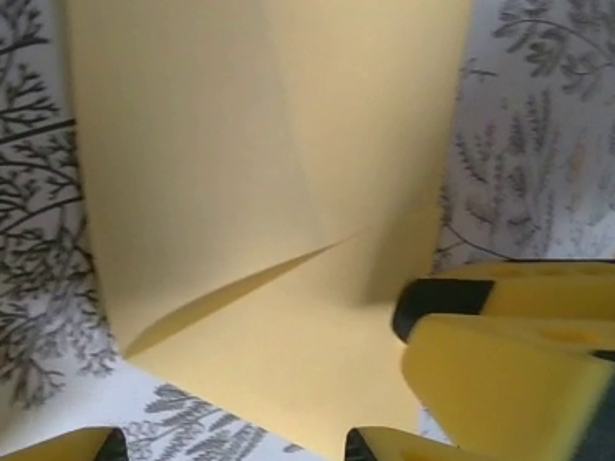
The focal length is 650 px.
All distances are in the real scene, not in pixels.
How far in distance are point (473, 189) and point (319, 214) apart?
0.07 meters

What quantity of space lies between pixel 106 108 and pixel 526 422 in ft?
0.30

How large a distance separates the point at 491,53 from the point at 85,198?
122mm

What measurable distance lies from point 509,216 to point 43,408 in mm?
159

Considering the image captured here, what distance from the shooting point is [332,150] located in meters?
0.13

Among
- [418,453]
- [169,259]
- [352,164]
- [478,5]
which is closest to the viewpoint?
[418,453]

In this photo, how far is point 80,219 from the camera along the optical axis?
0.304 feet

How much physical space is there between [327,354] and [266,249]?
0.126ft

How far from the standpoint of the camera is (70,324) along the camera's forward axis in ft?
0.32

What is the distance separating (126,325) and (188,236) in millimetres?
18

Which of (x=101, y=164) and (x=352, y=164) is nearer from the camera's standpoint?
(x=101, y=164)

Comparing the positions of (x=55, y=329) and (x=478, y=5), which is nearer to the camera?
(x=55, y=329)

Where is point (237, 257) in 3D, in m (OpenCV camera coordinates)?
(-0.013, 0.005, 0.121)

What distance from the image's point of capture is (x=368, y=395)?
0.17 m

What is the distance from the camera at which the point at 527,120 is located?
20.2cm

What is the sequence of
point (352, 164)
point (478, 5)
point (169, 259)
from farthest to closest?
point (478, 5)
point (352, 164)
point (169, 259)

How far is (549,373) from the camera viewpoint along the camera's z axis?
0.12 m

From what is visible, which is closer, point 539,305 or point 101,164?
point 101,164

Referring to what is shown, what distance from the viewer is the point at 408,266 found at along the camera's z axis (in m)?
0.17

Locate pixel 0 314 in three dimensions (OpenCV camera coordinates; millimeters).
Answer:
(-43, 12, 87)

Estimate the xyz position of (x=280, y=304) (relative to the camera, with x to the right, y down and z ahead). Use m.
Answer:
(-0.006, 0.015, 0.135)

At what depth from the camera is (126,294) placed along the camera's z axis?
103 mm

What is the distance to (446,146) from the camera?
17.0 centimetres
